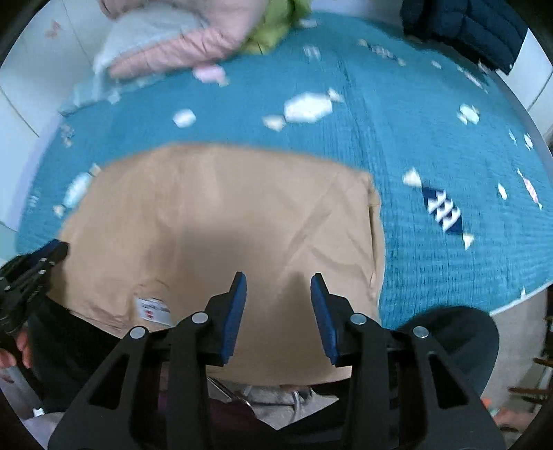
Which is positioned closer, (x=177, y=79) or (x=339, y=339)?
(x=339, y=339)

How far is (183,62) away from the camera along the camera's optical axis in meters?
0.373

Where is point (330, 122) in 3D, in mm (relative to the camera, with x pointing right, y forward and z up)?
(98, 345, 188)

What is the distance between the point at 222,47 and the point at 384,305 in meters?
0.584

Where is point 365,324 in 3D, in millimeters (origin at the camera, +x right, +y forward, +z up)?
(36, 74, -40)

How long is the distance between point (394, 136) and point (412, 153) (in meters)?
0.047

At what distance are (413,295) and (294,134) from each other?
1.029 feet

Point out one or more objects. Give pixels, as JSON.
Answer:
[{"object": "white care label", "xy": [153, 307]}, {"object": "navy padded garment", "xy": [463, 27]}]

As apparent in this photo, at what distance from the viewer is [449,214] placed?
273 mm

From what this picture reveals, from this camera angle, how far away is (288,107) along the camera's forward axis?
1.186 feet

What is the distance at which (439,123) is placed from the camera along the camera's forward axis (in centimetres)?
34.0

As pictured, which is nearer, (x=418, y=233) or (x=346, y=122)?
(x=418, y=233)

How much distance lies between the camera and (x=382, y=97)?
36.5 centimetres

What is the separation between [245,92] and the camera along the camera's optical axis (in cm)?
38.3

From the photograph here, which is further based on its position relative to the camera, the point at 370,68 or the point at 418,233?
the point at 370,68

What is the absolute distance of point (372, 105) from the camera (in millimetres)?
357

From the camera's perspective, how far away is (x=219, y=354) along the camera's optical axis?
6.4cm

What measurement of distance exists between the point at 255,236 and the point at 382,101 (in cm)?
41.1
